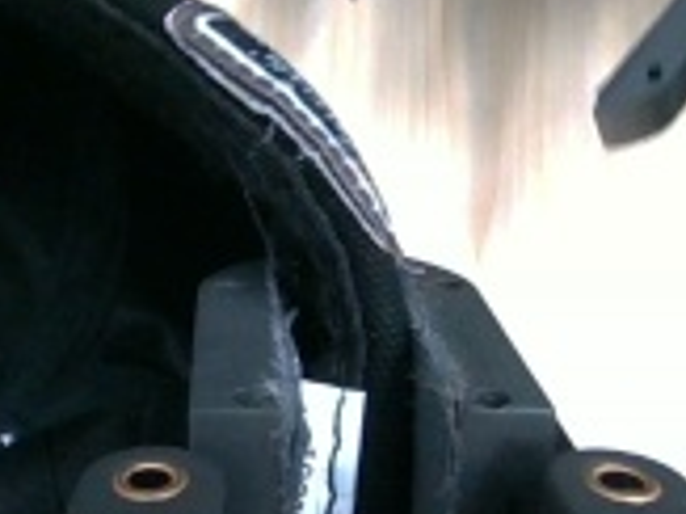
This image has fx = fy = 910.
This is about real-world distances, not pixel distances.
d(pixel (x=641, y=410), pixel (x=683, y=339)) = 2.3 cm.
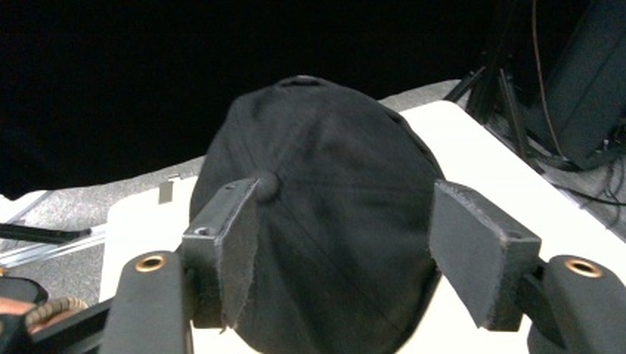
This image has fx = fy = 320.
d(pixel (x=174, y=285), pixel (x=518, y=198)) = 47.3 cm.
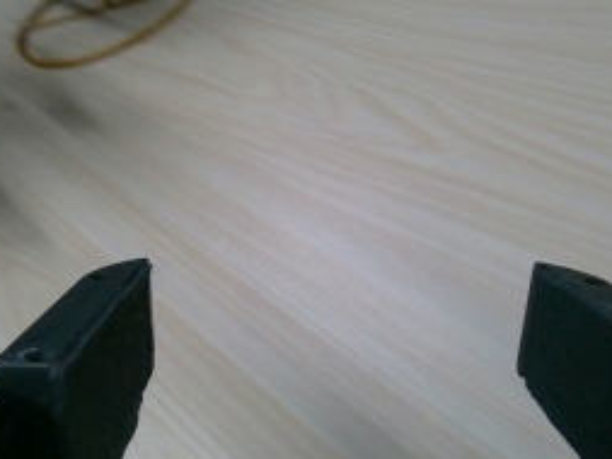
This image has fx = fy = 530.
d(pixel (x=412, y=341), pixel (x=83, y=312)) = 13.3 cm.
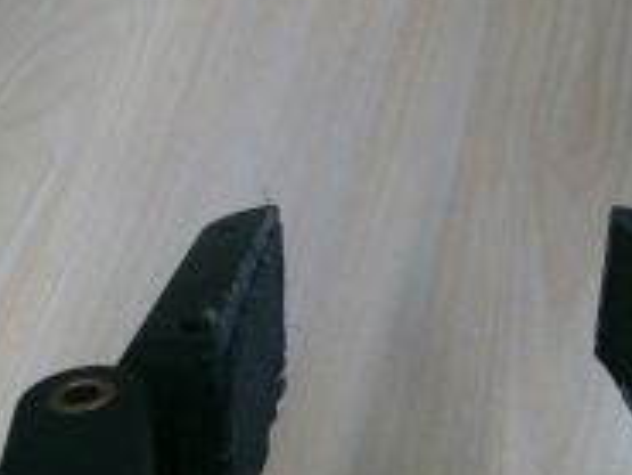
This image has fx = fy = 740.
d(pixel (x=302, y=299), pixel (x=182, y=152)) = 6.4 cm.
